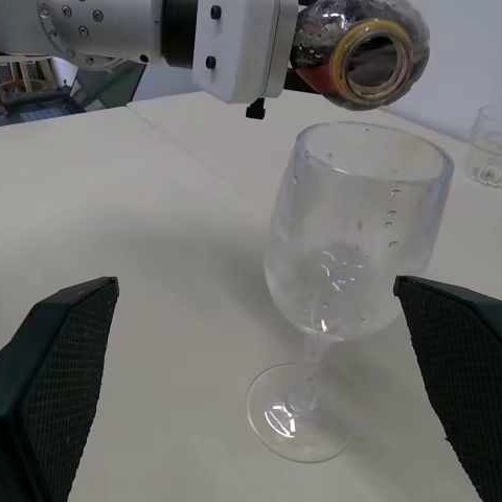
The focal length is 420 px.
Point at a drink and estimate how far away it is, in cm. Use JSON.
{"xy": [379, 30], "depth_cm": 15.3}
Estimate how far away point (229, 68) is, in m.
0.175
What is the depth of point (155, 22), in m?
0.215
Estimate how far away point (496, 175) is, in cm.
49.8
